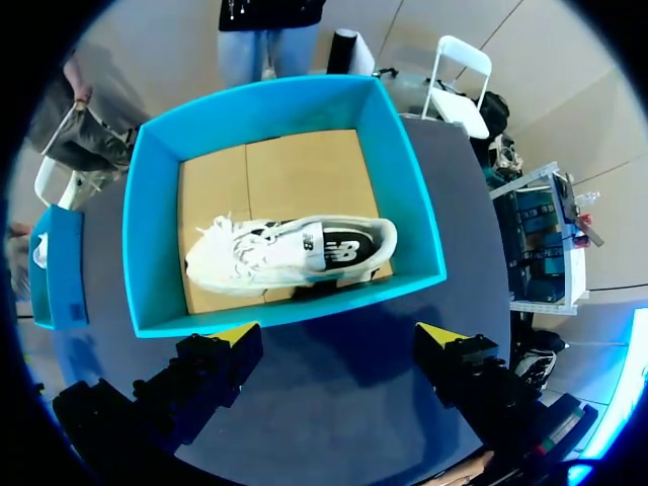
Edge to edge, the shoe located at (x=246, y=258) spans eight centimetres.
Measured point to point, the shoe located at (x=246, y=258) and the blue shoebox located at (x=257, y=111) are twenty-two centimetres apart.
